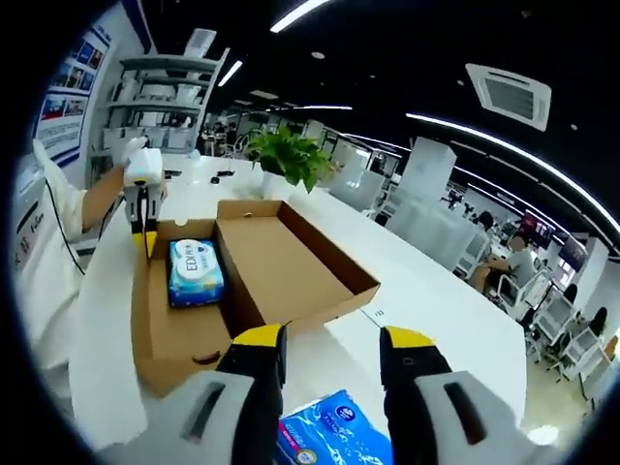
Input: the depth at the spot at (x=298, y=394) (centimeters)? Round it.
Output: 21 centimeters or so.
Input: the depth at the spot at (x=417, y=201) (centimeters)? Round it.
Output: 104 centimeters or so.
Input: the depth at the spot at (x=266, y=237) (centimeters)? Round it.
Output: 37 centimeters or so.
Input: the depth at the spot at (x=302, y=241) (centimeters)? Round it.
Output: 39 centimeters or so.
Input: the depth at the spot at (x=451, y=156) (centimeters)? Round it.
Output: 429 centimeters or so.
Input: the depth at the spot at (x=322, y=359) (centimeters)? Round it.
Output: 27 centimeters or so.
